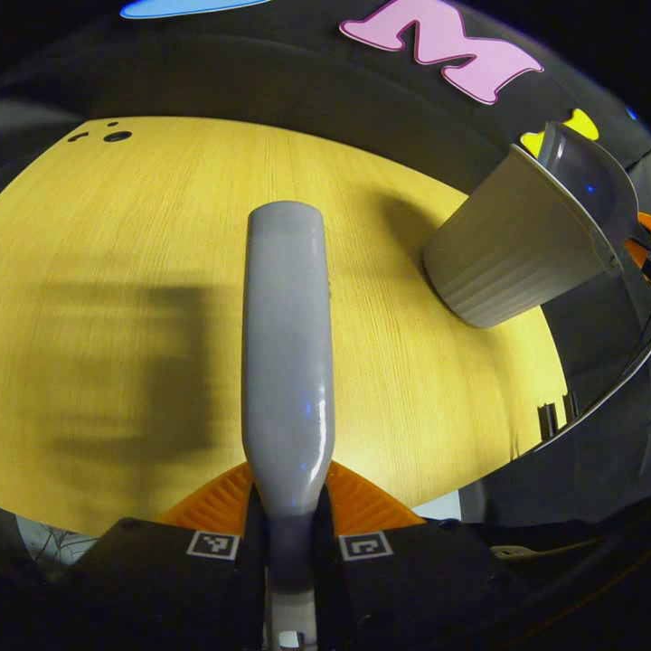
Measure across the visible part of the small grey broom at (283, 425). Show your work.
Real span ≈ 3.2 cm
Edges: (242, 425), (334, 425)
Span in the image = 334 - 242 = 92 px
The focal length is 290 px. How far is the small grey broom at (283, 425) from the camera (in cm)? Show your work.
Distance from the camera = focal length · real span / span in the image = 290 · 3.2 / 92 = 10.1 cm
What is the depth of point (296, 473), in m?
0.087
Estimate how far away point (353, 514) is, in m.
0.081
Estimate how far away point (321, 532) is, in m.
0.074
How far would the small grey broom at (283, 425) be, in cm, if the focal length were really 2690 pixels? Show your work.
Distance from the camera = focal length · real span / span in the image = 2690 · 3.2 / 92 = 93.6 cm
